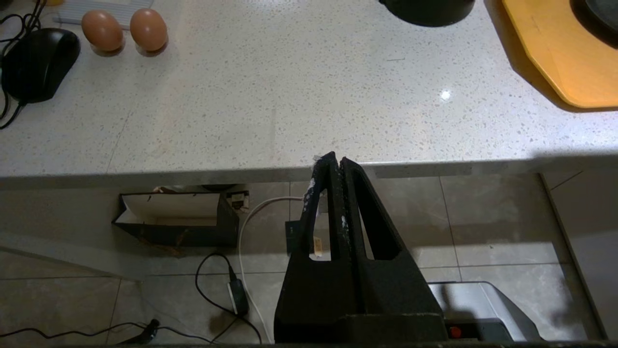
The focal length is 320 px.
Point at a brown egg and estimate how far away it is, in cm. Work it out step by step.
Position in the image: (148, 28)
Opposite edges: (132, 37), (164, 21)
Size in pixels = √((164 − 132)² + (37 − 21)²) = 36 px
Actual size ≈ 4.5 cm
Distance = focal length × actual size / size in pixels = 320 × 4.5 / 36 = 40.0 cm
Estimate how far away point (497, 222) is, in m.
1.208
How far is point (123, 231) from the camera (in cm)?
103.2
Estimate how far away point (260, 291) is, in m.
1.124
